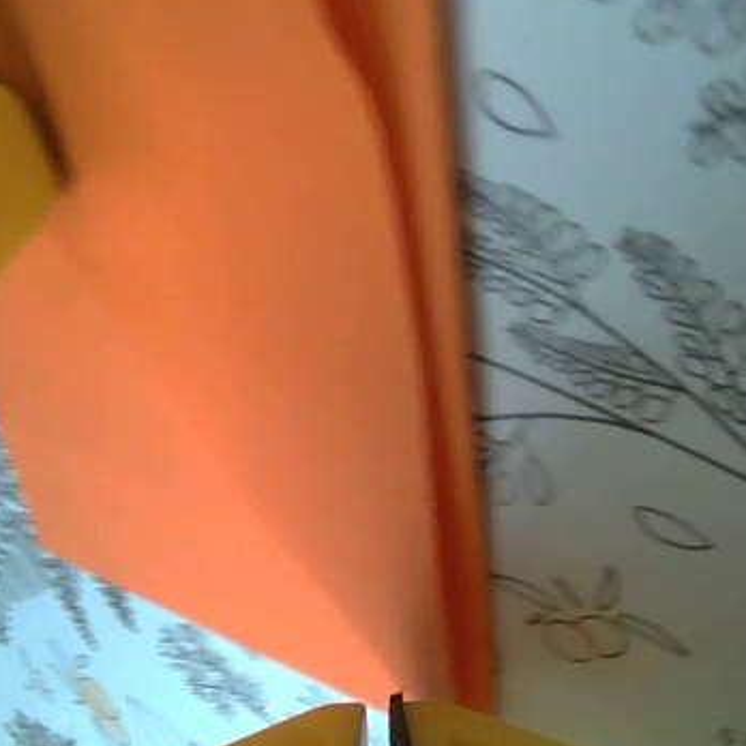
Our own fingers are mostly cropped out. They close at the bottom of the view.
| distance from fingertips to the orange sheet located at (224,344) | 5 cm |
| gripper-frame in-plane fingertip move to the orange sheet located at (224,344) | 2 cm left; 4 cm up |
